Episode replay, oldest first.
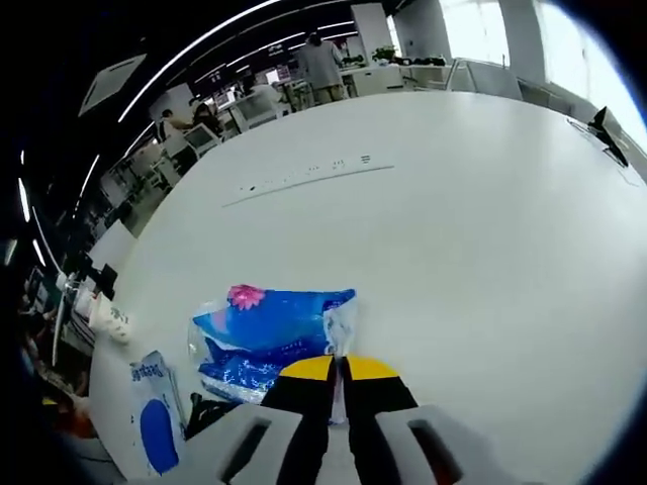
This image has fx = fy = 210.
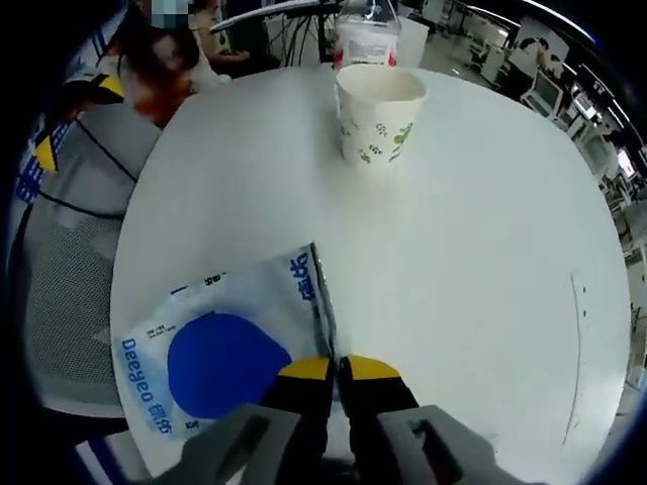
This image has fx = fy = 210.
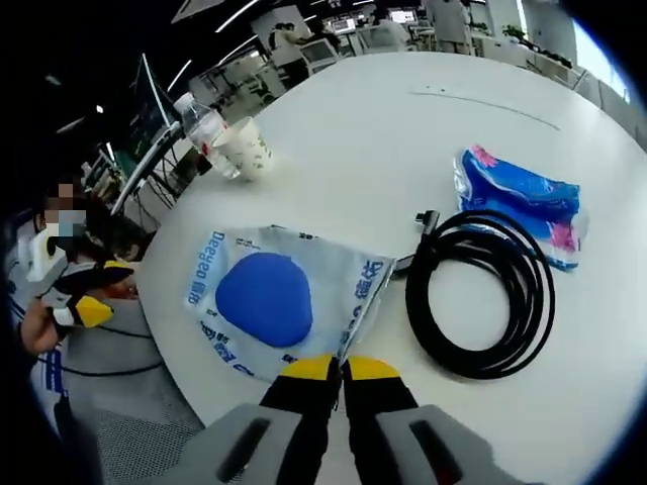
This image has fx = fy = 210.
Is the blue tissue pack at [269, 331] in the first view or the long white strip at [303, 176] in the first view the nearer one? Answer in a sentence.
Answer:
The blue tissue pack is nearer the lens.
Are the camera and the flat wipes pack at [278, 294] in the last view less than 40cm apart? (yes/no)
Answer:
yes
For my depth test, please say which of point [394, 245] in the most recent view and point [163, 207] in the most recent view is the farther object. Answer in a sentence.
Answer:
Point [163, 207] in the most recent view is farther.
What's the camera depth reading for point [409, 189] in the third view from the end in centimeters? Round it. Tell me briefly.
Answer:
Somewhere near 24cm.
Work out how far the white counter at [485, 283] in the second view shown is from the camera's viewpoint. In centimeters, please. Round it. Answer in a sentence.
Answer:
I'd say 15cm.
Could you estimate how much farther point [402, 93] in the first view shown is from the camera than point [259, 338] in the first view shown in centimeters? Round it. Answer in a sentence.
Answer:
Point [402, 93] in the first view shown is farther by 47cm.
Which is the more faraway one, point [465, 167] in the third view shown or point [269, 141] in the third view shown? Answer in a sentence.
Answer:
It would be point [269, 141] in the third view shown.
